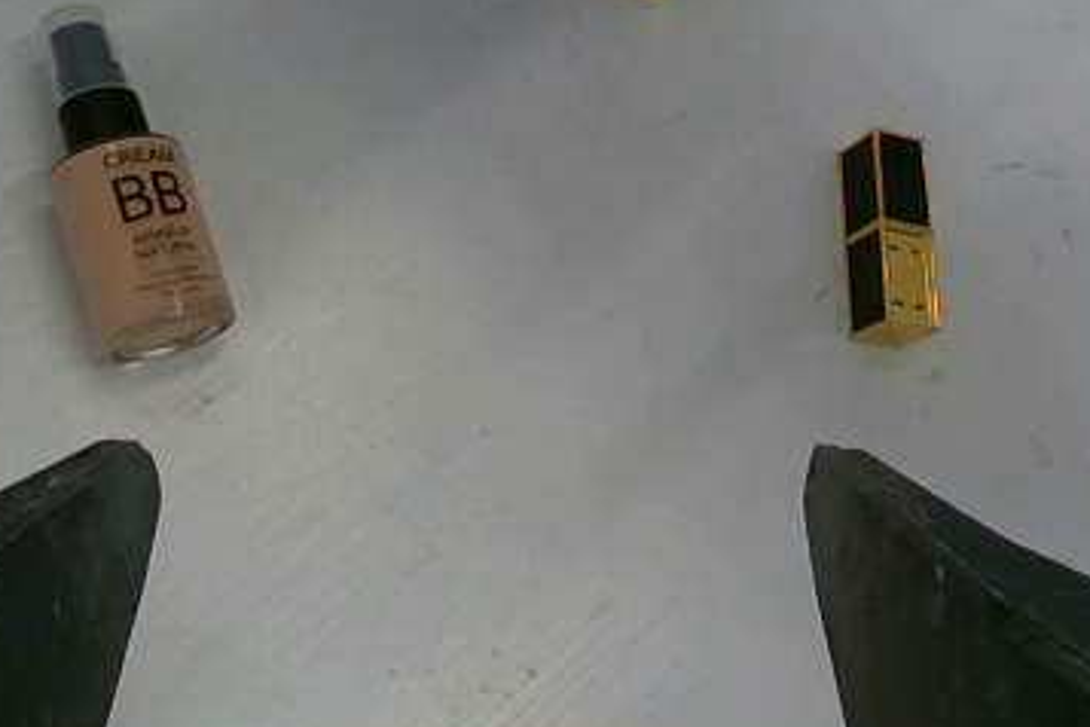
<question>Which side of the beige bottle at (123,187) would you tap to send it away from the middle of the picture, left or right?</question>
<answer>Right</answer>
<question>If arms enter from the left and right edges of the photo and the nearer arm always does the grasp, should the left arm take the beige bottle at (123,187)?</question>
<answer>Yes</answer>
